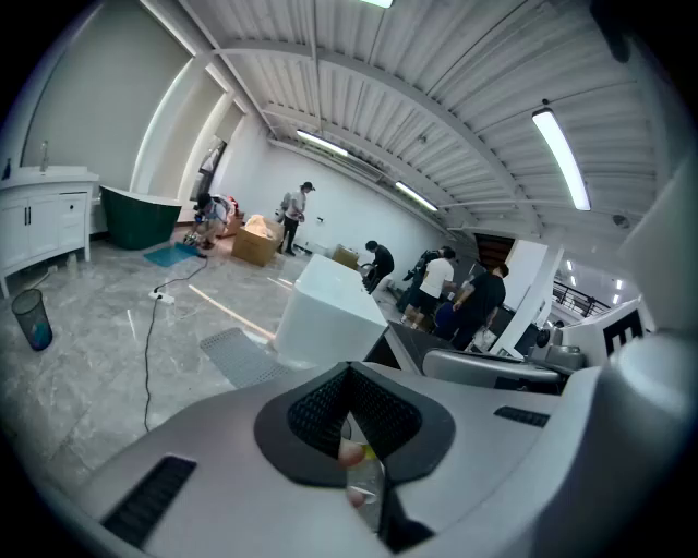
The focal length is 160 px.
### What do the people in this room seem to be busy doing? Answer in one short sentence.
Several people seem to be setting up or sorting things in a room with bathroom furnishings.

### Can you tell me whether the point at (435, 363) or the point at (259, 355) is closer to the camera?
The point at (435, 363).

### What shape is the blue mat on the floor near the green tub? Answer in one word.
Rectangular

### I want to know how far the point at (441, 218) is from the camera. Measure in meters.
4.29 m.

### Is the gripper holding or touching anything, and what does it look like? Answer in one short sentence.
A small, clear-looking object with a bit of yellow is between the jaws, with fingertips beside it, but it isn't clear what it is.

